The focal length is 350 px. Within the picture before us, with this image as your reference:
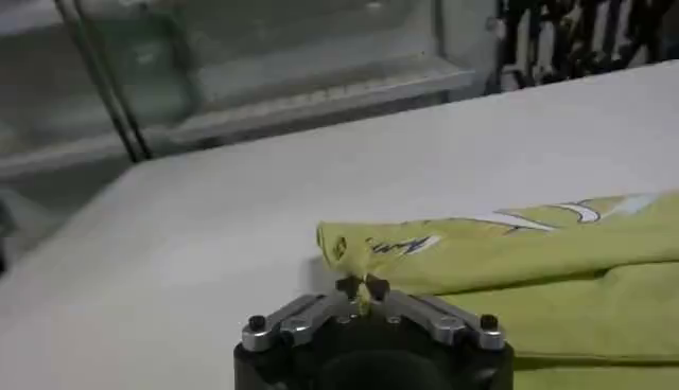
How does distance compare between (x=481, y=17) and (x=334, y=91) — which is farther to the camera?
(x=481, y=17)

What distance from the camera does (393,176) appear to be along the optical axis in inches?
15.32

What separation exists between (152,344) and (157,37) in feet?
4.05

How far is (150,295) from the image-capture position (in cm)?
28.7

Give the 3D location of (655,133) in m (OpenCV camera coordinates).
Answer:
(0.330, -0.070, 0.365)

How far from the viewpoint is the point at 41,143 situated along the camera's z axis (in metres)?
1.24

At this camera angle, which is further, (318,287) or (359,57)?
(359,57)

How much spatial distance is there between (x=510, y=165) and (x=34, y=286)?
0.48 metres

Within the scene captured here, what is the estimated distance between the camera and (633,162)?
0.32m

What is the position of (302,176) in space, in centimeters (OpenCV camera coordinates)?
(-4.6, -2.8, 43.1)

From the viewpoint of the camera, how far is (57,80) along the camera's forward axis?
1224mm

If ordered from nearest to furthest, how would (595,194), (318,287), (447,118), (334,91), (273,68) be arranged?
(318,287), (595,194), (447,118), (334,91), (273,68)

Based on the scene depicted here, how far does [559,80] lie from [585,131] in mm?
777

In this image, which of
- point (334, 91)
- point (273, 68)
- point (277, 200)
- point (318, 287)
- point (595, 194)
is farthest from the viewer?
point (273, 68)

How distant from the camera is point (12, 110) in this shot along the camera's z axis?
4.173 feet

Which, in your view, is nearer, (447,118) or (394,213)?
(394,213)

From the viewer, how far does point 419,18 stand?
123.6 cm

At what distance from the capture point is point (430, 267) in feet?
0.76

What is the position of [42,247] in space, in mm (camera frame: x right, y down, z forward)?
(-339, 55, 395)

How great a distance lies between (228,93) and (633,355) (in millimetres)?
1361

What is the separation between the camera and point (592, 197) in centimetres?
28.9

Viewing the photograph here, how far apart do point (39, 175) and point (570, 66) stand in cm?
194.8

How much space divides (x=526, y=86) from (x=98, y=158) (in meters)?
1.33
